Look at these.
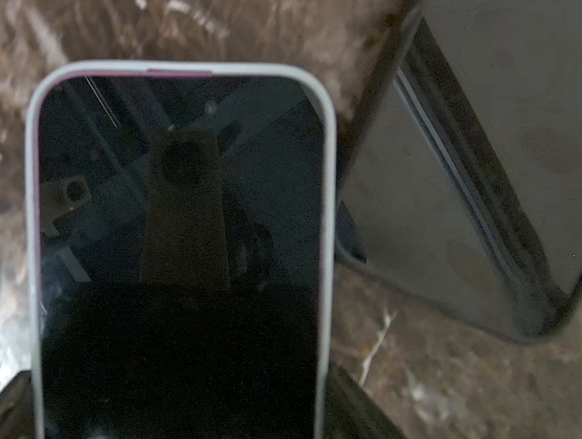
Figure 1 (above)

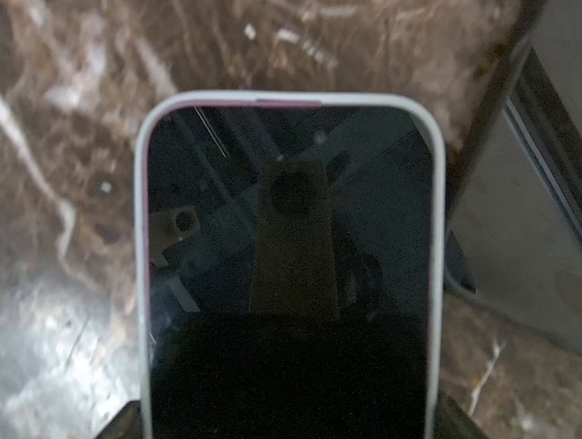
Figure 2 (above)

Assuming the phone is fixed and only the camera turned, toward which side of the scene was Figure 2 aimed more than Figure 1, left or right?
left

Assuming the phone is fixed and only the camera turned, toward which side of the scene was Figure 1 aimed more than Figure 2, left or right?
right

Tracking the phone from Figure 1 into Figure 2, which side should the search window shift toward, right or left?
right

